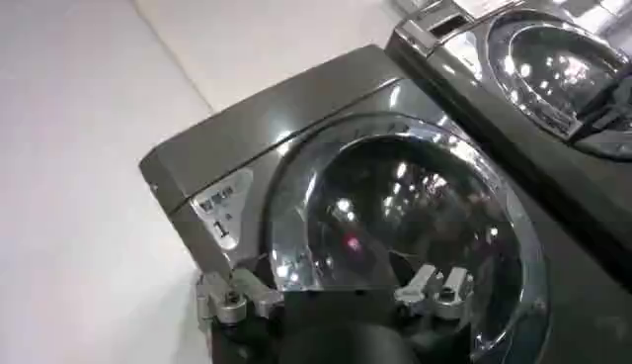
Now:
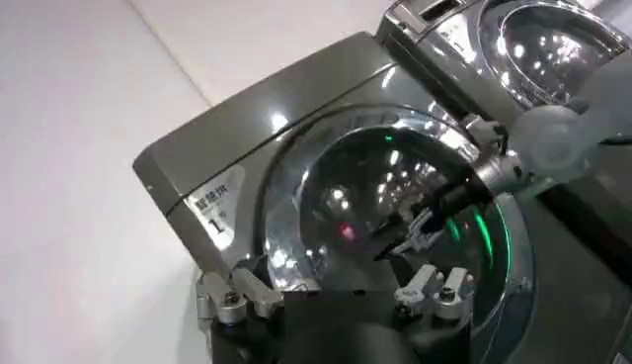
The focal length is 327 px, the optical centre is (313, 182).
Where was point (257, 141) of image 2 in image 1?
[264, 146]
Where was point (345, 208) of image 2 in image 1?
[351, 219]
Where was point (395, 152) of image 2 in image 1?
[403, 163]
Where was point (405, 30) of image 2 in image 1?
[414, 45]
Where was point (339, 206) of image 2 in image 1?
[345, 217]
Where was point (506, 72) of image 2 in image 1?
[514, 89]
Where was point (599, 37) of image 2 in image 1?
[606, 58]
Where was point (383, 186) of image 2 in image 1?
[390, 198]
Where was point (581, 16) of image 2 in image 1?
[587, 38]
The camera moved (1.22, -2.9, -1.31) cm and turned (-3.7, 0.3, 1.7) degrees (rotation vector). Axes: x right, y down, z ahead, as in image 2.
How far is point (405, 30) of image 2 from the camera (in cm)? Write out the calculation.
In image 1: (414, 45)
Lens distortion: small
Corrected for the turn = (414, 45) rotated by (3.7, -0.3, -1.7) degrees = (411, 17)
Parallax in y = 17 − 30 = -13 px
Pixels from centre = 17 − 182 = -165 px
Depth = (focal length × move down − pixels from centre × move ahead) / parallax = (327 × (-2.9) − (-165) × (-1.31)) / (-13) = (-948.3 − 216.15) / (-13) = -1164.45 / (-13) = 89.6 cm
